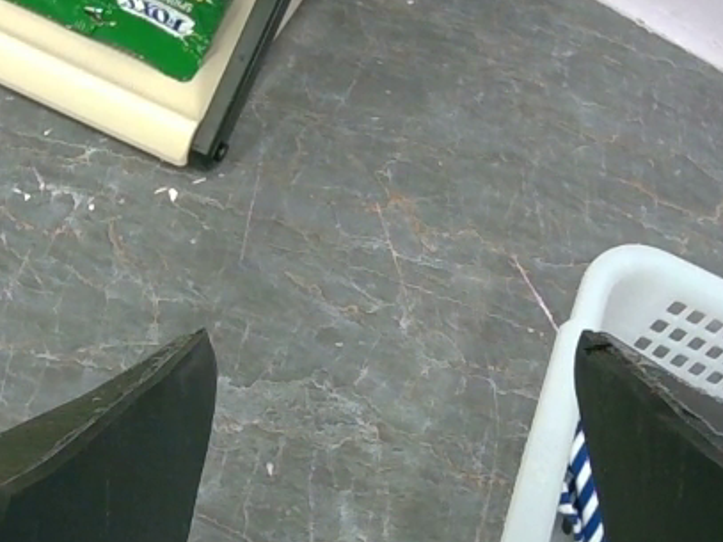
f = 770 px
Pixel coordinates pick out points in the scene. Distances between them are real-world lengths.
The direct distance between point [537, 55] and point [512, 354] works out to 255 millimetres.
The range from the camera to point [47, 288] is 377 millimetres.
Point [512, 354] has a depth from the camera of 427 millimetres.
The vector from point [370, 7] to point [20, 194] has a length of 274 millimetres.
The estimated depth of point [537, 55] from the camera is 567 millimetres.
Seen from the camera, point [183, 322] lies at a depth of 386 millimetres.
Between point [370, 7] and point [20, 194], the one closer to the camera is point [20, 194].
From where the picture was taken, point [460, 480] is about 381 millimetres away.
